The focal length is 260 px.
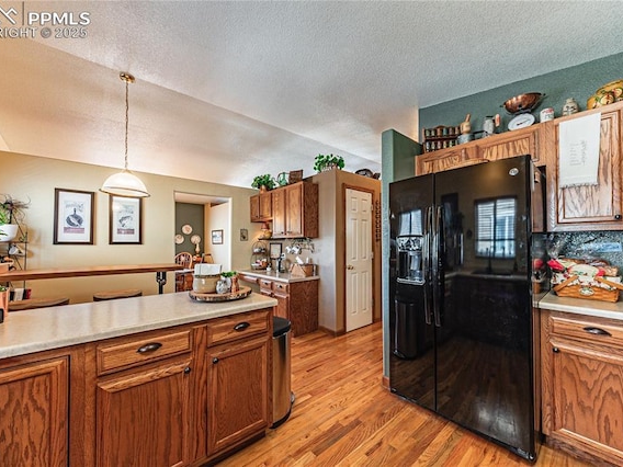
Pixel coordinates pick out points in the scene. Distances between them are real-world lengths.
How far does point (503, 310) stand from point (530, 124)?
159cm

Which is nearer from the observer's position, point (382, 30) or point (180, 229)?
point (382, 30)

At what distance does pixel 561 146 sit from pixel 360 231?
8.28 feet

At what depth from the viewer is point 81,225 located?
3958 mm

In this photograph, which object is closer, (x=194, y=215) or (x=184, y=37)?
(x=184, y=37)

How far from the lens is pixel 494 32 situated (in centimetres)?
180

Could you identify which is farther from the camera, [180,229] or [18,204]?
[180,229]

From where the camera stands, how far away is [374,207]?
14.5 feet

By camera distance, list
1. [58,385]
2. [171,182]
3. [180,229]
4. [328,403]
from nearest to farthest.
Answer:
[58,385], [328,403], [171,182], [180,229]

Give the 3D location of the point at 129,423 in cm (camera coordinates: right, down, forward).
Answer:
(-89, 93, 124)

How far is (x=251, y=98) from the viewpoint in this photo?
8.34 feet

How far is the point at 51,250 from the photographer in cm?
371

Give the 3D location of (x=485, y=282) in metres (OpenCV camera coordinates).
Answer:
(1.16, 0.33, 1.77)

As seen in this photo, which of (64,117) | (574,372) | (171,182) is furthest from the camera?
(171,182)

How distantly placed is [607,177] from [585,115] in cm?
45

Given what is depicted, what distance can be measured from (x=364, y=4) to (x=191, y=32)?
3.77 ft

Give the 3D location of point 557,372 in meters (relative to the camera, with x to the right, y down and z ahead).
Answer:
(1.58, 0.89, 1.71)

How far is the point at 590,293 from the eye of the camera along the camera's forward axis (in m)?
1.86

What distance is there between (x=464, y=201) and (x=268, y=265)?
13.2ft

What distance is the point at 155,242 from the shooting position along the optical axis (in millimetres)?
4678

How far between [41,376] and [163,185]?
14.4 ft

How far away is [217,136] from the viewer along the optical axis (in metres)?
4.07

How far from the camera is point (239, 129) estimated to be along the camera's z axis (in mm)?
3902
